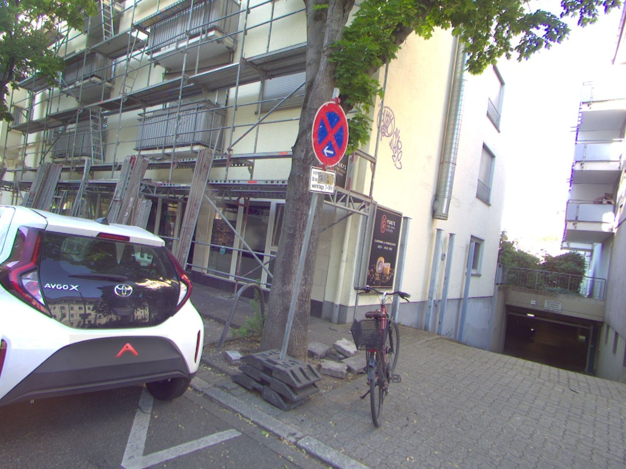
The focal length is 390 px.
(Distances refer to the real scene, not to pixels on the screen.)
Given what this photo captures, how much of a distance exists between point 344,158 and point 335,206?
1.97 meters

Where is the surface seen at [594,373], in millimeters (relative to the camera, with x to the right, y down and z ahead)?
(14067, 6735, 19942)

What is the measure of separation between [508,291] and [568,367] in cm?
573

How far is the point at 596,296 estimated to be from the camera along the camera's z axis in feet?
74.2

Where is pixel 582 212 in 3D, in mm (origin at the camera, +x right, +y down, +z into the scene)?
(12431, -975, 18546)

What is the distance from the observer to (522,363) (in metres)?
20.8

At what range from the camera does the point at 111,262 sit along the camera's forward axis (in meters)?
3.18

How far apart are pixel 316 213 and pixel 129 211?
5.74 meters

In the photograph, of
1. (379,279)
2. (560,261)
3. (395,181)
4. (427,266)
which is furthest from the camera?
(560,261)

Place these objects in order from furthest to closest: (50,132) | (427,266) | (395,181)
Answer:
1. (50,132)
2. (427,266)
3. (395,181)

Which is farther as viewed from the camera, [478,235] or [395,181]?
[478,235]

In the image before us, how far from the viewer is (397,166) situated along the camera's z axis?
8480 millimetres

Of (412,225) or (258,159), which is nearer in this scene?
(258,159)

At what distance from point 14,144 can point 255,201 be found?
18.6 metres

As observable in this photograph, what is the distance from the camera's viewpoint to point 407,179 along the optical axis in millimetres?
8953

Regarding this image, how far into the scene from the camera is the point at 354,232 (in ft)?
24.7

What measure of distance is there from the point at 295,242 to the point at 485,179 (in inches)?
474

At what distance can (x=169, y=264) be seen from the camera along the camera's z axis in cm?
332

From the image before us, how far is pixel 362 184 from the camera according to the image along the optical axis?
7514 mm

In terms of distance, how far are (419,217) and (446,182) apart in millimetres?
1331

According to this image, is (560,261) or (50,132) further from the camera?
(560,261)

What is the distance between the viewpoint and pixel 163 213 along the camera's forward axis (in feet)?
41.8

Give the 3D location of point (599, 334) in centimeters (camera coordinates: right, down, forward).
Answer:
(1443, 488, 2016)
